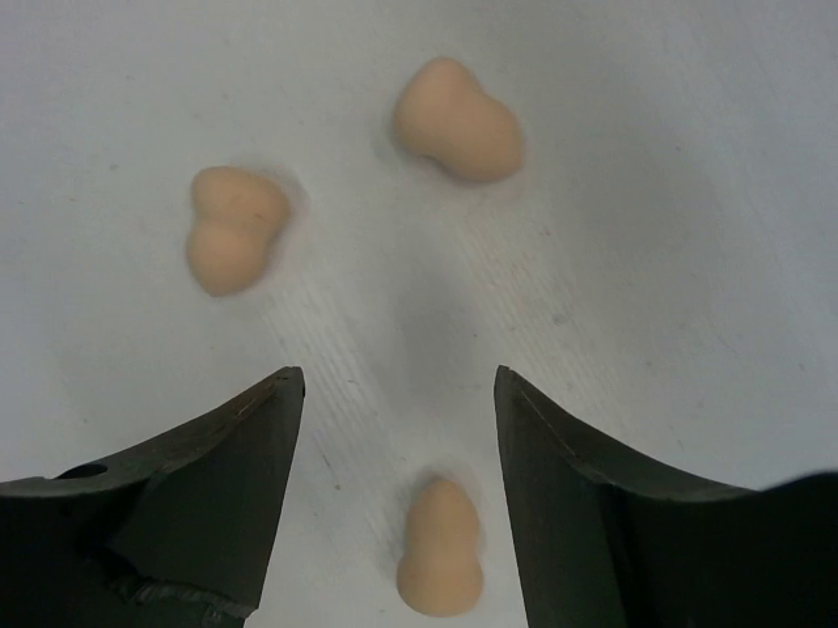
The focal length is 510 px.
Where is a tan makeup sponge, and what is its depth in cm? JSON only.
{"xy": [441, 542], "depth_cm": 21.6}
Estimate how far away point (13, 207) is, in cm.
24.2
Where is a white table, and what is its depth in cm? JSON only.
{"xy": [681, 262], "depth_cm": 23.1}
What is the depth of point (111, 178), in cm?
23.9
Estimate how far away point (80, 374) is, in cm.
24.9
